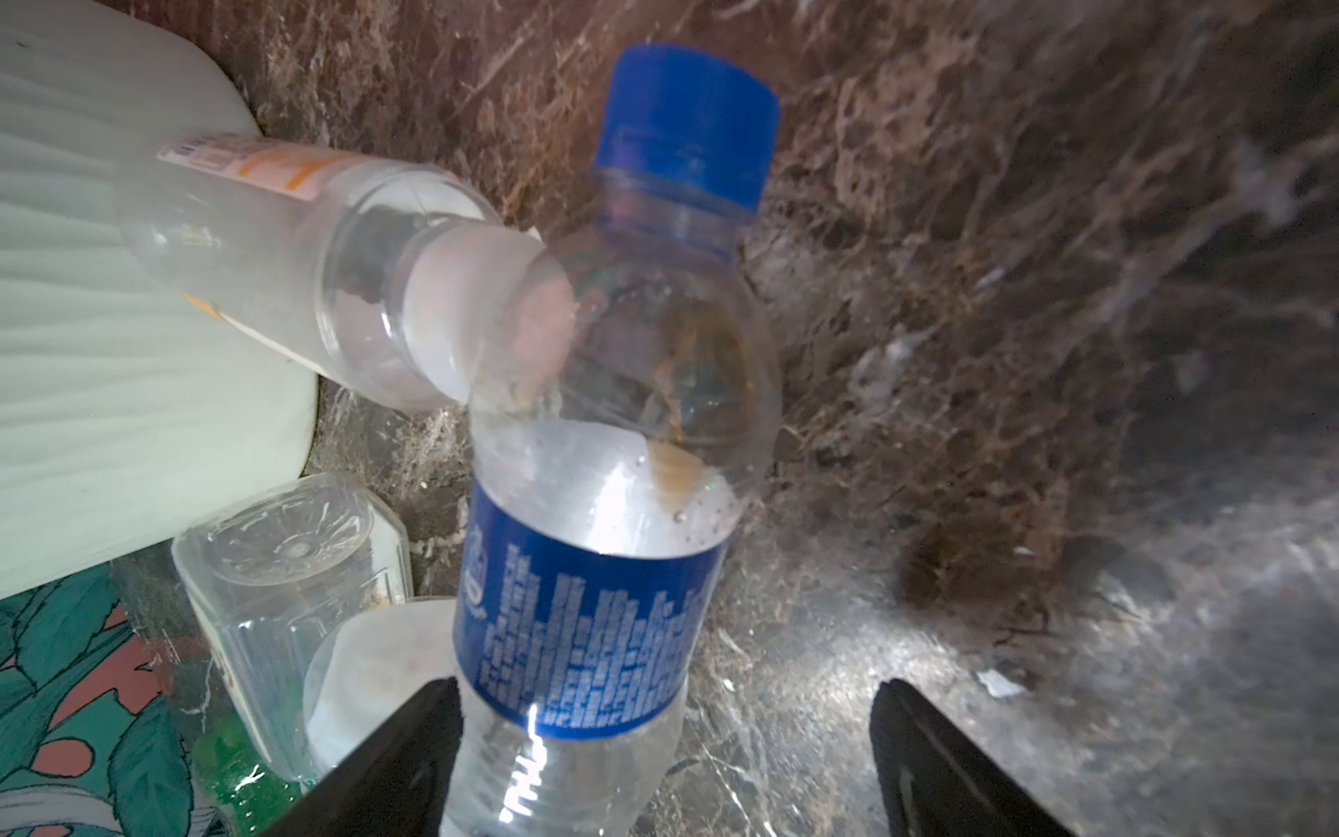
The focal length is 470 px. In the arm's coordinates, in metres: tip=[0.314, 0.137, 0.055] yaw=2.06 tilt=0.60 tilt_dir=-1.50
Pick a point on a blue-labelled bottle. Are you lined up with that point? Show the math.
Blue-labelled bottle: pixel (586, 602)
Going straight down, the gripper lands at: (658, 702)
Gap right in the image ≈ -0.005 m
Gap up in the image ≈ 0.027 m
Image right, in the arm's axes = (cos(yaw), sin(yaw)) = (cos(2.06), sin(2.06)) = (-0.470, 0.883)
Image up, in the arm's axes = (-sin(yaw), cos(yaw)) = (-0.883, -0.470)
Move = gap right * image right + gap up * image up = -0.005 * (-0.470, 0.883) + 0.027 * (-0.883, -0.470) = (-0.021, -0.017) m
Goal = tip + move = (0.314, 0.137) + (-0.021, -0.017) = (0.293, 0.120) m
Distance to move = sqrt((-0.021)^2 + (-0.017)^2) = 0.027 m
Lined up (within 0.02 m)? 0.027 >= 0.02, so no
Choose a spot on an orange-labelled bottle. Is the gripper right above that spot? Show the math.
Orange-labelled bottle: pixel (290, 290)
Going straight down, the gripper lands at: (658, 702)
Gap right in the image ≈ -0.091 m
Gap up in the image ≈ 0.077 m
Image right, in the arm's axes = (cos(yaw), sin(yaw)) = (cos(2.06), sin(2.06)) = (-0.470, 0.883)
Image up, in the arm's axes = (-sin(yaw), cos(yaw)) = (-0.883, -0.470)
Move = gap right * image right + gap up * image up = -0.091 * (-0.470, 0.883) + 0.077 * (-0.883, -0.470) = (-0.025, -0.117) m
Goal = tip + move = (0.314, 0.137) + (-0.025, -0.117) = (0.289, 0.020) m
Distance to move = sqrt((-0.025)^2 + (-0.117)^2) = 0.120 m
Lined up (within 0.02 m)? 0.120 >= 0.02, so no
